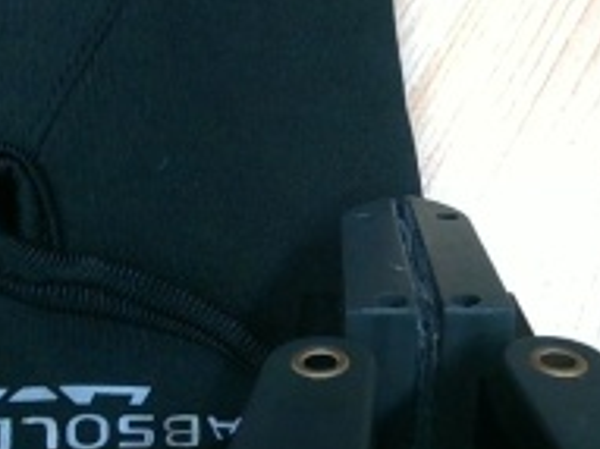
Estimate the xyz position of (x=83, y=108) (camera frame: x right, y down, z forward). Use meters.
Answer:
(-0.034, -0.018, 0.113)

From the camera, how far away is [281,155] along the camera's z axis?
0.116 m

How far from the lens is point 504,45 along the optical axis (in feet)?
0.480

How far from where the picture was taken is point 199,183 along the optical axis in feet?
0.368

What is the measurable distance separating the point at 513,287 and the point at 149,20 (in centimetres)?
8.2

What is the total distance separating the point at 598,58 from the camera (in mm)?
149

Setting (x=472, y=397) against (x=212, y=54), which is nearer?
(x=472, y=397)

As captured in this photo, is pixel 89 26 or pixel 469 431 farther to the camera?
pixel 89 26

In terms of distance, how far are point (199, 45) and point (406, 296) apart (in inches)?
2.45

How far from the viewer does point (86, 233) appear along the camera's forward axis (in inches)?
4.15

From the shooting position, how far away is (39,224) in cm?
10.5

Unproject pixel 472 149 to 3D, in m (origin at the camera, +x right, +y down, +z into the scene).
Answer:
(0.035, -0.015, 0.137)

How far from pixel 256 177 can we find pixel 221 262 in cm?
1.6

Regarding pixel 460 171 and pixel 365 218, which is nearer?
pixel 365 218

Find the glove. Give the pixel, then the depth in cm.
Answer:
(29,208), 10.5 cm

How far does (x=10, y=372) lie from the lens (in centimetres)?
9.7

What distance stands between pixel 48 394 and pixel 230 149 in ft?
0.155

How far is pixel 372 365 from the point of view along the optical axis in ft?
0.244
